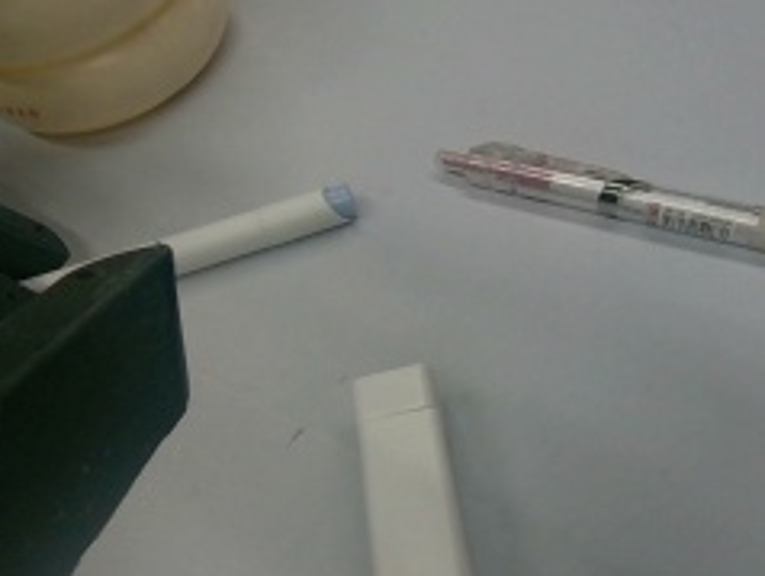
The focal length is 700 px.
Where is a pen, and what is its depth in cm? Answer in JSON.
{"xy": [512, 168], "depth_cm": 21.0}
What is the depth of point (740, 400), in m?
0.167
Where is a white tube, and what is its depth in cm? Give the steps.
Position in the image: (422, 567)
Edges: (367, 497), (450, 486)
Size in the image = sqrt((450 - 367)^2 + (497 - 486)^2) = 84 px
True size ≈ 1.8 cm
Distance from the camera = focal length * true size / size in the image = 700 * 1.8 / 84 = 15.0 cm
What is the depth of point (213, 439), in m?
0.182
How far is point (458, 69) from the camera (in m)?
0.254
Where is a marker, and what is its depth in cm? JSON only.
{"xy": [319, 210], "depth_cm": 21.1}
